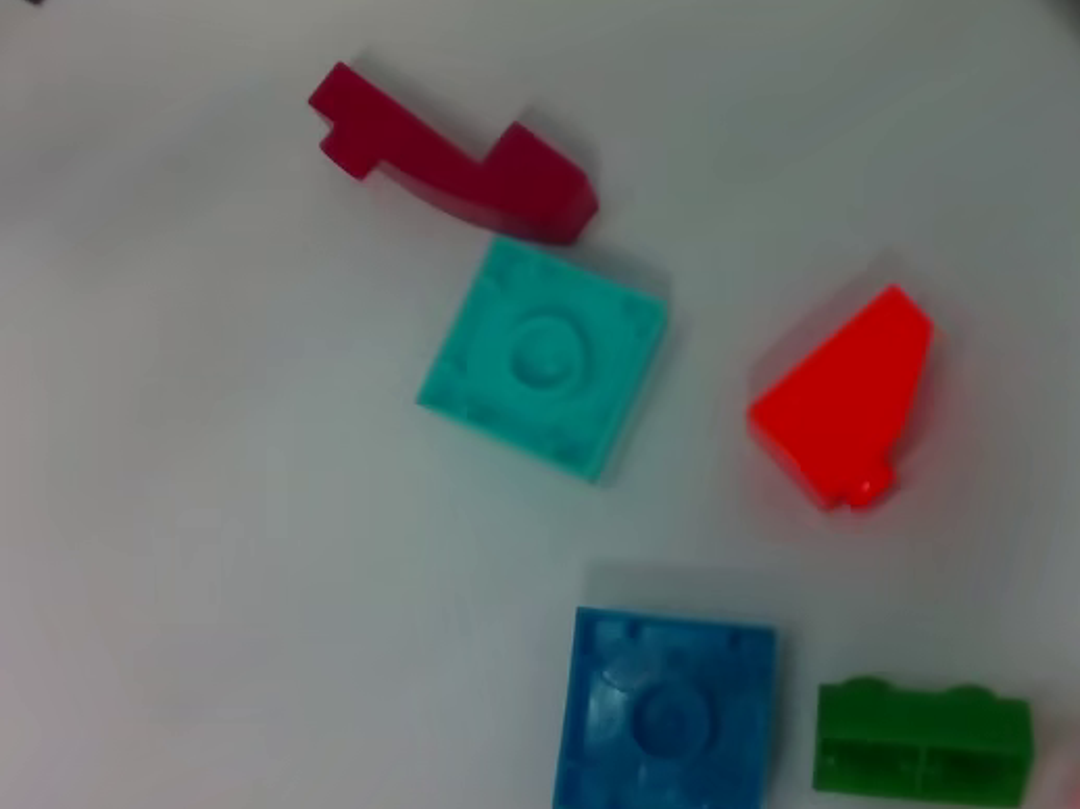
**Where should a text box go to avoid covering the red wedge, right or left?**
Left.

**If a cursor moved straight across the picture from left to right, would it pass the blue block at (668, 722) before the red wedge?**
Yes.

**Suppose the picture is drawn on a screen starting at its bottom row. Which shows up first, the red wedge or the green block at (924, 743)?**
The green block.

**Reading the photo row by row from the top, which of the blue block at (668, 722) or the red wedge would you reach first?**
The red wedge.

**Which side of the green block at (924, 743) do I nudge, right or left, so it ends up farther from the middle of the image?**
Left.

